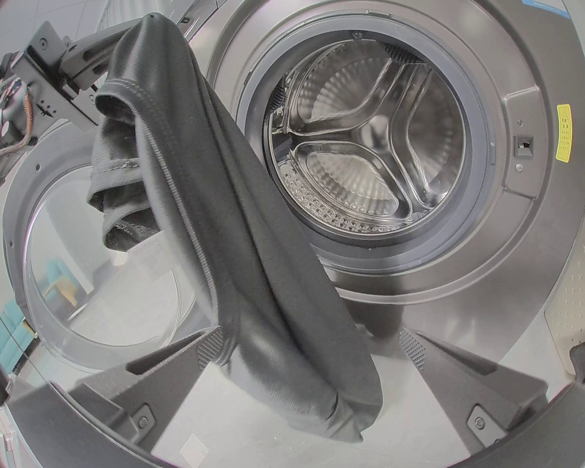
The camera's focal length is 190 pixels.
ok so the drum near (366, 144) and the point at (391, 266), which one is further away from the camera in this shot the drum near (366, 144)
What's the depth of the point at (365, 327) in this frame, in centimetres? 34.6 cm
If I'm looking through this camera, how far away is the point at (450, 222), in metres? 0.173 m
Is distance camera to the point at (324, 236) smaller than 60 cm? yes
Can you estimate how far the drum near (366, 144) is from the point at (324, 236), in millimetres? 271 mm
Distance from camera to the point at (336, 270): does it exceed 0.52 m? no
